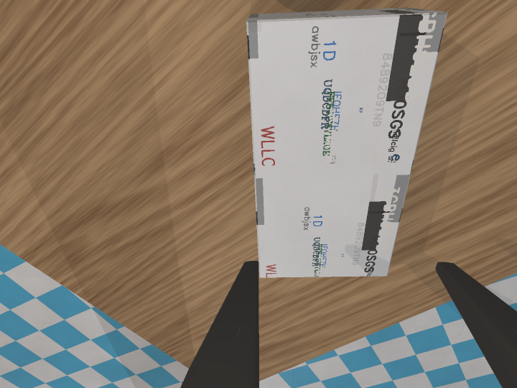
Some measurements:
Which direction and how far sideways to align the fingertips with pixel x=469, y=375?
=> Roughly 19.8 centimetres right for pixel x=469, y=375.
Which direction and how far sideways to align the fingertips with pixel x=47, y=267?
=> Roughly 22.2 centimetres left for pixel x=47, y=267.
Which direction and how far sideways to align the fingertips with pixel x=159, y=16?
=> Roughly 9.2 centimetres left for pixel x=159, y=16.
